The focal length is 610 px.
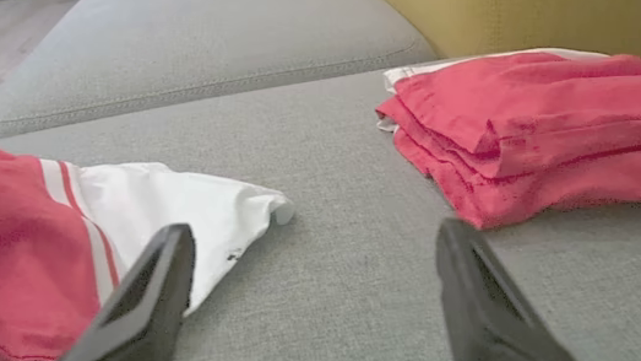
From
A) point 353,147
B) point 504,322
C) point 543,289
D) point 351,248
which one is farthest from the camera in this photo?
point 353,147

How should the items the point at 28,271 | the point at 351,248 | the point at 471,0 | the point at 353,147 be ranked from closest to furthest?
the point at 28,271 < the point at 351,248 < the point at 353,147 < the point at 471,0

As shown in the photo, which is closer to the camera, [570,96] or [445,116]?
[570,96]

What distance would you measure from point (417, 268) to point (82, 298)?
0.14 meters

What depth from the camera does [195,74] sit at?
2.224 feet

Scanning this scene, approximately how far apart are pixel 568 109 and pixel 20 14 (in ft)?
10.88

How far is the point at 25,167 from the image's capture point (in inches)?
10.82

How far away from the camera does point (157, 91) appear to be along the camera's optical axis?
26.29 inches

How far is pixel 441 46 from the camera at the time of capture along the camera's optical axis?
75.8 centimetres

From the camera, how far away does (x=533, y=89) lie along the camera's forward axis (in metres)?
0.33

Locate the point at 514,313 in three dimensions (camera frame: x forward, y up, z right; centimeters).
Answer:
(8.4, -1.8, 2.7)

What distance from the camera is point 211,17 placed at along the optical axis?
78.9cm

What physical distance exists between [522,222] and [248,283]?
0.443ft

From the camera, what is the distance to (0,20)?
3.01 meters

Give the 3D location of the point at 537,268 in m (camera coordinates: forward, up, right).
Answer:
(0.267, -0.039, 0.095)

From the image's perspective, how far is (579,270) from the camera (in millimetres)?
263

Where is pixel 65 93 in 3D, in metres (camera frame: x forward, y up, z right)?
(0.675, 0.098, -0.288)

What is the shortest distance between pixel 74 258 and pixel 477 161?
0.636 feet

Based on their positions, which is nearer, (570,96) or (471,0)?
(570,96)

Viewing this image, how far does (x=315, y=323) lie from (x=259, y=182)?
0.391ft

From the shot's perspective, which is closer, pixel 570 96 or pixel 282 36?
pixel 570 96

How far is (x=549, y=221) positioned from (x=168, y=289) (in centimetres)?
24.2

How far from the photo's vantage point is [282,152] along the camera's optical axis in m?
0.38
